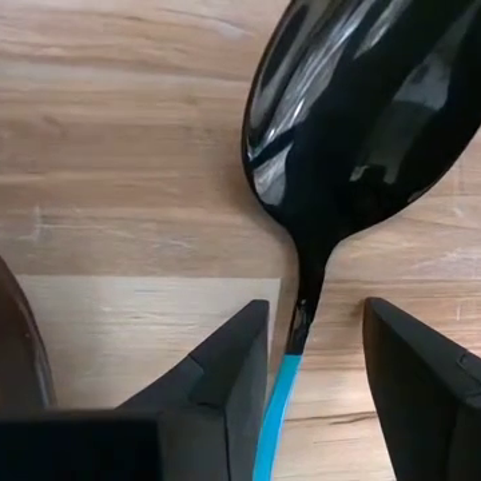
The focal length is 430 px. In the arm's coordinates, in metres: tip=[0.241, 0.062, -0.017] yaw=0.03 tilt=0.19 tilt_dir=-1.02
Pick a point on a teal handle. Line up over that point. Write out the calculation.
Teal handle: at (285, 380)
Spot straight below the gripper: (308, 310)
Gap right in the image ≈ -0.006 m
Gap up in the image ≈ -0.024 m
Image right, in the arm's axes = (cos(yaw), sin(yaw)) = (cos(0.03), sin(0.03)) = (1.000, 0.030)
Image up, in the arm's axes = (-sin(yaw), cos(yaw)) = (-0.030, 1.000)
Move = gap right * image right + gap up * image up = -0.006 * (1.000, 0.030) + (-0.024) * (-0.030, 1.000) = (-0.005, -0.024) m
New position = tip + move = (0.241, 0.062) + (-0.005, -0.024) = (0.236, 0.038) m
Distance to move = sqrt((-0.005)^2 + (-0.024)^2) = 0.025 m
Lined up already (within 0.02 m)? 0.025 >= 0.02, so no
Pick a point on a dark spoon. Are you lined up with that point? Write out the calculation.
Dark spoon: at (384, 71)
Spot straight below the gripper: (308, 310)
Gap right in the image ≈ 0.010 m
Gap up in the image ≈ 0.059 m
Image right, in the arm's axes = (cos(yaw), sin(yaw)) = (cos(0.03), sin(0.03)) = (1.000, 0.030)
Image up, in the arm's axes = (-sin(yaw), cos(yaw)) = (-0.030, 1.000)
Move = gap right * image right + gap up * image up = 0.010 * (1.000, 0.030) + 0.059 * (-0.030, 1.000) = (0.008, 0.059) m
New position = tip + move = (0.241, 0.062) + (0.008, 0.059) = (0.249, 0.121) m
Distance to move = sqrt(0.008^2 + 0.059^2) = 0.060 m
Lined up (within 0.02 m)? 0.060 >= 0.02, so no
